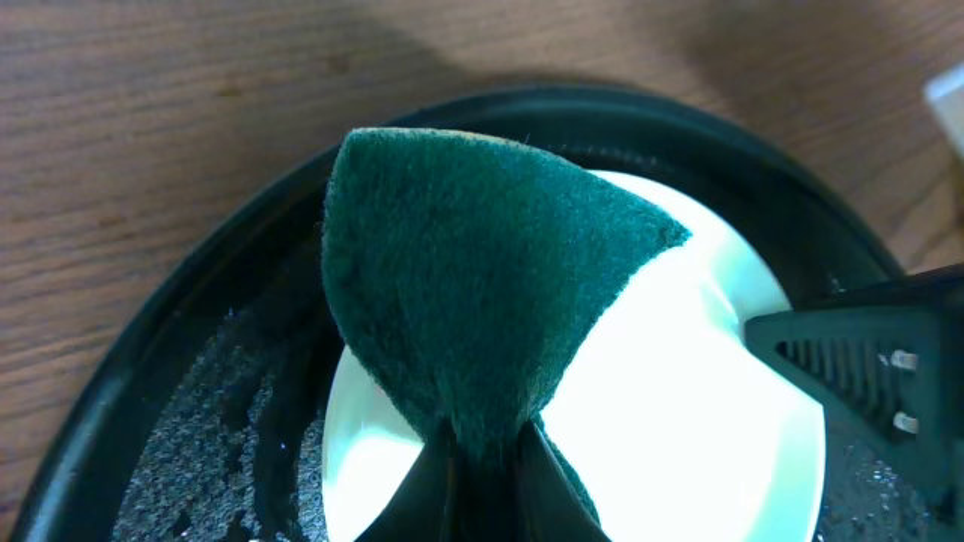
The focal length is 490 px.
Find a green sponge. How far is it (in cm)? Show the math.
Position in the image: (487, 246)
Edge pixels: (370, 372), (544, 152)
Span in pixels = sqrt((544 - 370)**2 + (372 - 152)**2) = 280 px
Physical span ~ 5.4 cm
Distance = focal length * physical span / span in pixels = 490 * 5.4 / 280 = 9.4 cm
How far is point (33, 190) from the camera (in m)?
0.150
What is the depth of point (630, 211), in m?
0.095
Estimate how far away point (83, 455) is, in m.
0.132
